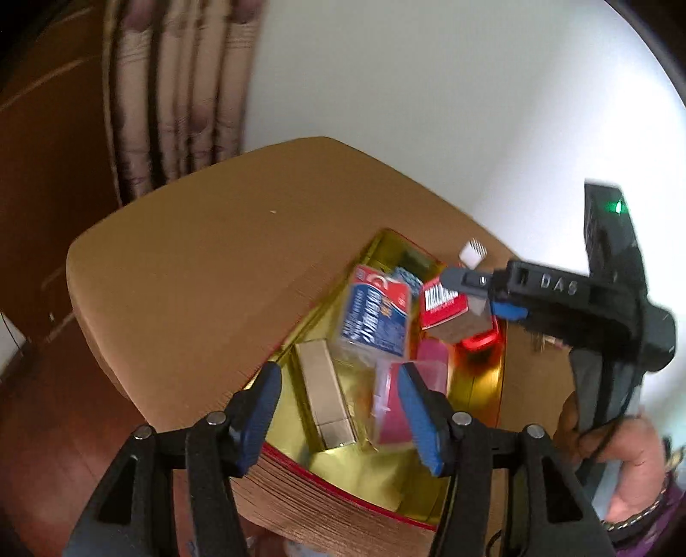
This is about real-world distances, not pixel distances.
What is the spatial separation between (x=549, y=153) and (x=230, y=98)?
83.4 centimetres

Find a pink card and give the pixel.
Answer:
[399, 407]

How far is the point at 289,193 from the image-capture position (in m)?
0.41

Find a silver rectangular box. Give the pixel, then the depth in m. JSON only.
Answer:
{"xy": [324, 399], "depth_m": 0.205}

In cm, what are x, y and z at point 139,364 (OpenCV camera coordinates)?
(-19.3, 6.9, 19.5)

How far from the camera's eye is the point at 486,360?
10.34 inches

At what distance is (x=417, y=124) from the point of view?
1.551 feet

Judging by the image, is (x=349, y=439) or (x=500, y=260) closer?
(x=349, y=439)

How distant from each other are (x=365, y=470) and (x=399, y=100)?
2.091 feet

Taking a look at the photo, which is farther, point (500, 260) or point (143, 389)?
point (500, 260)

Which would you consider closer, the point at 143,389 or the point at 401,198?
the point at 143,389

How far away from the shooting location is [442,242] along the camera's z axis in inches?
17.92

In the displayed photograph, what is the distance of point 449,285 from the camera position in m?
0.21

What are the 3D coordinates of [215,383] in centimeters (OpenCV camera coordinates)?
(-11.3, 8.2, 21.1)

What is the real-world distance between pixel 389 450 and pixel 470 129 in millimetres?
568

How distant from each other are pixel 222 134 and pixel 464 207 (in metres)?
0.73

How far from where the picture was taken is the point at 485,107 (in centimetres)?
37.4

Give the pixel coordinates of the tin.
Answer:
(386, 240)

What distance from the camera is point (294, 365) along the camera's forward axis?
0.733 feet

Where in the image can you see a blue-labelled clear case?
(373, 317)

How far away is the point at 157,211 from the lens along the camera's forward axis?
307 millimetres
